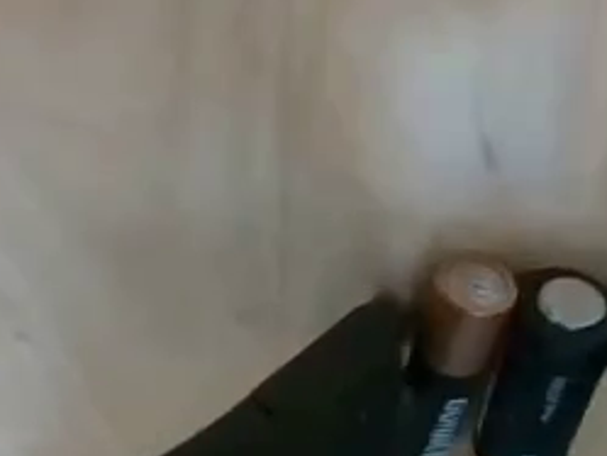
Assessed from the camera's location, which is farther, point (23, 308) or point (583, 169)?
point (23, 308)

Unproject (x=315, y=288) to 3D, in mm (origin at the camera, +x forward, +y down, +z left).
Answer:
(102, 8, -2)

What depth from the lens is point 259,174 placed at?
9.0cm

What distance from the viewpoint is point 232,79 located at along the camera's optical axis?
0.272ft

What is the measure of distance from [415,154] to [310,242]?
0.018 metres

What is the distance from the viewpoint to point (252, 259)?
9.9 centimetres

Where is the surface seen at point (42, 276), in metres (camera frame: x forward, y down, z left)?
(0.104, 0.006, 0.031)

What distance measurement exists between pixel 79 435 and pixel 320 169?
62mm

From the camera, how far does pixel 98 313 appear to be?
10.7 centimetres

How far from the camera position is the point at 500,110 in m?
0.082

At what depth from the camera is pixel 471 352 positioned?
9.6 cm

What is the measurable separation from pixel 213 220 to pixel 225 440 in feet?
0.109

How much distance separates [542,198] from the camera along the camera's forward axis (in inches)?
3.52

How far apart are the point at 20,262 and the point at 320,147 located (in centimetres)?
4.1

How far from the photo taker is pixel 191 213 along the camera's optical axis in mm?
95

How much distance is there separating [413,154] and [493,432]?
0.134 feet

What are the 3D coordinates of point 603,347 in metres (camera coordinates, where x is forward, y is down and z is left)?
(0.092, 0.015, -0.036)

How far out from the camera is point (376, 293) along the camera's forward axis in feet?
0.333

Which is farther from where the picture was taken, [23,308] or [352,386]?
[23,308]
